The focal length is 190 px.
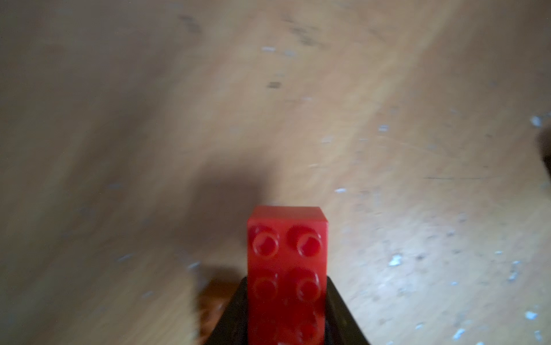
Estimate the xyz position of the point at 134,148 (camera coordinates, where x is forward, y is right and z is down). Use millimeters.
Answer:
(139, -98, -15)

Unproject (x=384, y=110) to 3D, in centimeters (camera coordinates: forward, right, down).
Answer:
(12.2, 7.0, -3.7)

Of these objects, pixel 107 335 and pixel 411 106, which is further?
pixel 107 335

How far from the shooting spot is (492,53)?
0.115 metres

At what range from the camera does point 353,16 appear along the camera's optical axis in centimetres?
12.2

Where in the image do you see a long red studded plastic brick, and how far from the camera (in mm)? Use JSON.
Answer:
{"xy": [286, 254], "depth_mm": 75}

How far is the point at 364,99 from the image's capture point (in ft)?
0.404

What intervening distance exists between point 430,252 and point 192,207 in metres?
0.162

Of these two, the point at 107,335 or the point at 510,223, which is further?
the point at 107,335

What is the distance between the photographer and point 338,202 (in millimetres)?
127

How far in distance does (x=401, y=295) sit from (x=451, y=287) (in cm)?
3.2

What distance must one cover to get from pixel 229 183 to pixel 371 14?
136 mm

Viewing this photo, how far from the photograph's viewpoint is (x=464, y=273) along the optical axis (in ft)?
0.398

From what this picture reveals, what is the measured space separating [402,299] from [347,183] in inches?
3.24

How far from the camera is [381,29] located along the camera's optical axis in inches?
4.75

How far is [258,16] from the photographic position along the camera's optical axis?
127mm

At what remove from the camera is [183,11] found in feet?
0.433
